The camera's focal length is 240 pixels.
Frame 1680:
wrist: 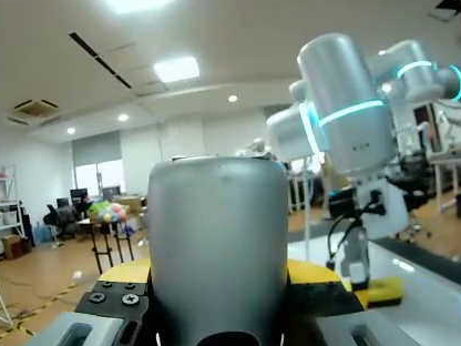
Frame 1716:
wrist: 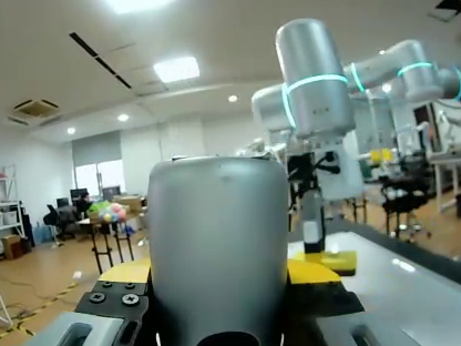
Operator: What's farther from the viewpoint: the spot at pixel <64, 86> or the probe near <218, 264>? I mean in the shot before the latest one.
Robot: The spot at pixel <64, 86> sits farther back.
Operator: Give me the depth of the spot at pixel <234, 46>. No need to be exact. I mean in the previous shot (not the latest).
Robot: It's roughly 277 cm from the lens.
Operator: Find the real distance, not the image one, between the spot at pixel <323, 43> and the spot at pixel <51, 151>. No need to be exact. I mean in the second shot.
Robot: They're about 600 cm apart.
